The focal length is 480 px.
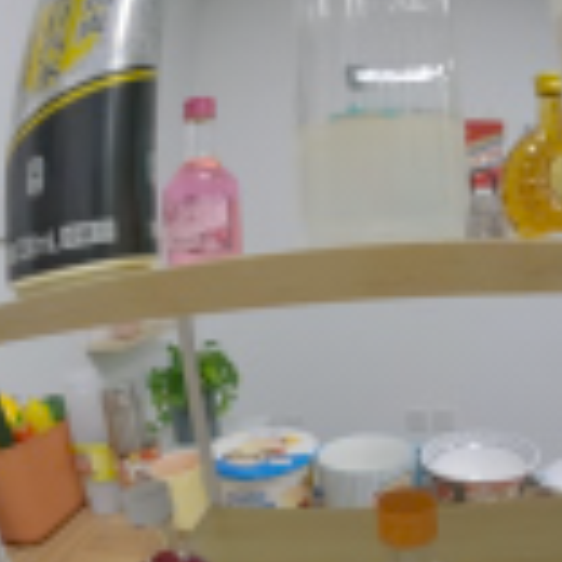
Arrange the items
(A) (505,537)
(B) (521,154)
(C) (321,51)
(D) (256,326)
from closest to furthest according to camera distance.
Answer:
(C) (321,51) → (B) (521,154) → (A) (505,537) → (D) (256,326)

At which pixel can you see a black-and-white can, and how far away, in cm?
(83, 105), 12.7 cm

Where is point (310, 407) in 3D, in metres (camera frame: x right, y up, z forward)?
(0.123, -0.554, 2.020)

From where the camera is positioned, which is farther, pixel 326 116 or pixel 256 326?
pixel 256 326

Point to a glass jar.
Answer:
(375, 62)

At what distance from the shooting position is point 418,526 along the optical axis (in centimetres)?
11.1

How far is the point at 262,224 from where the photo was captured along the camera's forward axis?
2.05 m

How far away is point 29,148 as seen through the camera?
12.6cm

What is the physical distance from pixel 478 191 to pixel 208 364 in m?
1.25

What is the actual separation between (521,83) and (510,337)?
1132 millimetres

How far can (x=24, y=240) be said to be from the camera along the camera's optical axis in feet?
0.42

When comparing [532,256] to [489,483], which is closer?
[532,256]

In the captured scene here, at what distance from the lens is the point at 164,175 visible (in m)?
1.87

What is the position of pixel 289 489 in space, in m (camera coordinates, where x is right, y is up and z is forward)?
(0.003, -0.237, 0.509)

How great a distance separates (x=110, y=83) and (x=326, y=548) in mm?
264

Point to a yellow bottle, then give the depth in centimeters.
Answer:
[543,159], 19.8 centimeters

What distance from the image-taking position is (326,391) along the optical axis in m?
2.00

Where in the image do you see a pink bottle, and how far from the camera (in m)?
(197, 186), 0.238 m

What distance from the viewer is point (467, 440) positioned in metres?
0.56

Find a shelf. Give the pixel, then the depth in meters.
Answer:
[440,272], 0.086 meters

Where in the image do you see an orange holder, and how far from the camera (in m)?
(29, 483), 0.552 m

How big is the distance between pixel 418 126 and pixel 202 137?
171 mm

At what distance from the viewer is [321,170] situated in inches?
4.63
